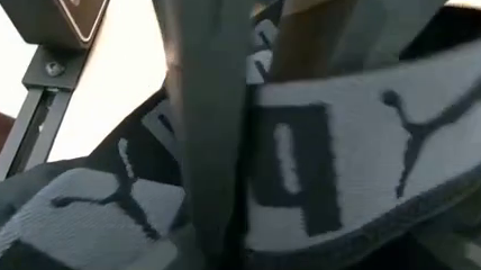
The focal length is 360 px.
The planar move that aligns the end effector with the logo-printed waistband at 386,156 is one centimetre right and three centimetres up.
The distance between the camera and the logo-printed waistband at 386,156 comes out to seven centimetres.
